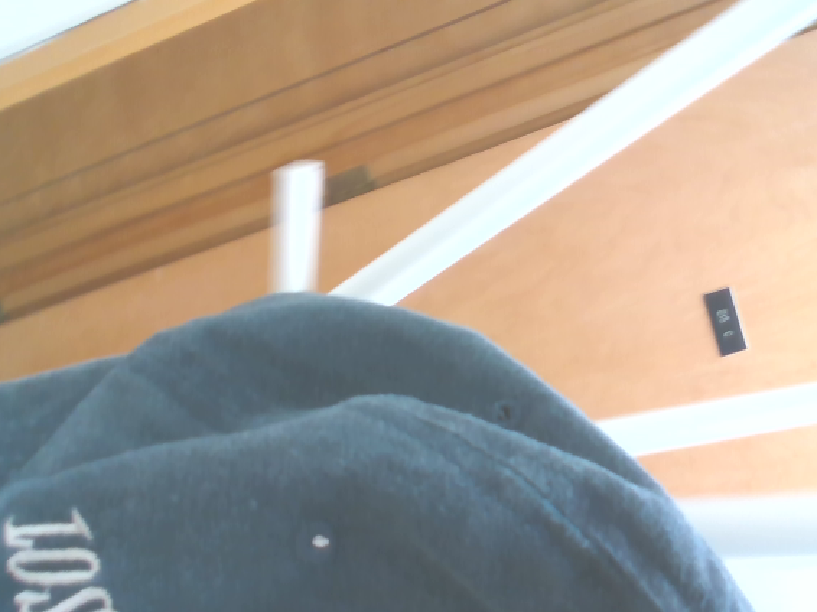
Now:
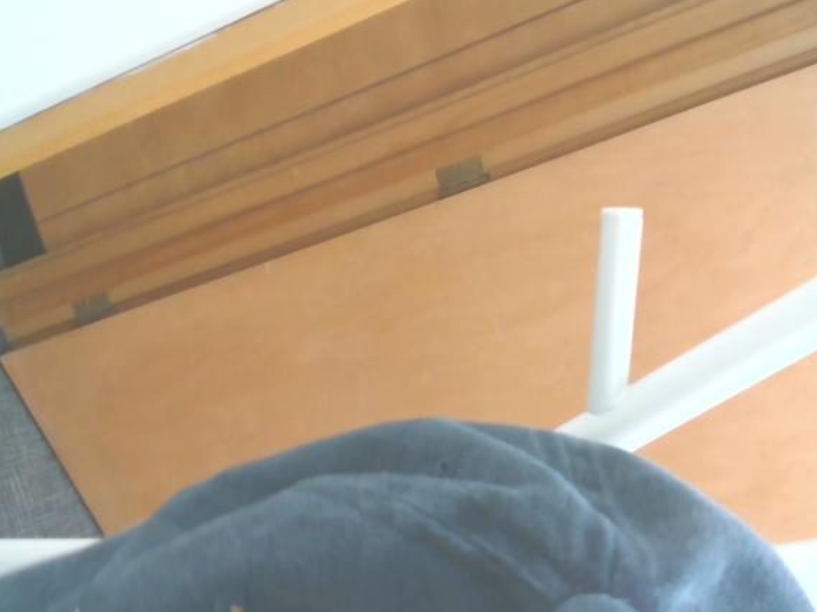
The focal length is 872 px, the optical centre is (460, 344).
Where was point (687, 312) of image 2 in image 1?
[561, 313]
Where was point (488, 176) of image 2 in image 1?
[373, 185]
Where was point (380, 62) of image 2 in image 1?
[269, 76]
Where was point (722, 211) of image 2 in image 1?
[589, 219]
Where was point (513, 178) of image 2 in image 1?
[396, 186]
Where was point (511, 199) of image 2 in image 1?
[395, 207]
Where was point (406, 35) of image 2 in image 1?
[294, 50]
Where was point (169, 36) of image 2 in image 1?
[2, 39]
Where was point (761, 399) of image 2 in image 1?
[631, 393]
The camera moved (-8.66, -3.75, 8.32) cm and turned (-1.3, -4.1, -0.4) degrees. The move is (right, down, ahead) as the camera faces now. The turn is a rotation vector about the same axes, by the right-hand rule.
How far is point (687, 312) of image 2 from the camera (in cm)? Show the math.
In image 1: (561, 313)
Lens distortion: small
Corrected for the turn = (561, 313) rotated by (1.3, 4.1, 0.4) degrees = (625, 294)
Parallax in x = 625 − 687 = -62 px
Pixels from centre = 625 − 460 = 165 px
Depth = (focal length × move right − pixels from centre × move ahead) ÷ parallax = (872 × (-8.66) − 165 × 8.32) ÷ (-62) = (-7551.52 − 1372.8) ÷ (-62) = -8924.32 ÷ (-62) = 143.9 cm
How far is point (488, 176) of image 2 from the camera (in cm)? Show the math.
In image 1: (373, 185)
Lens distortion: small
Corrected for the turn = (373, 185) rotated by (1.3, 4.1, 0.4) degrees = (437, 165)
Parallax in x = 437 − 488 = -51 px
Pixels from centre = 437 − 460 = -23 px
Depth = (focal length × move right − pixels from centre × move ahead) ÷ parallax = (872 × (-8.66) − (-23) × 8.32) ÷ (-51) = (-7551.52 − (-191.36)) ÷ (-51) = -7360.16 ÷ (-51) = 144.3 cm
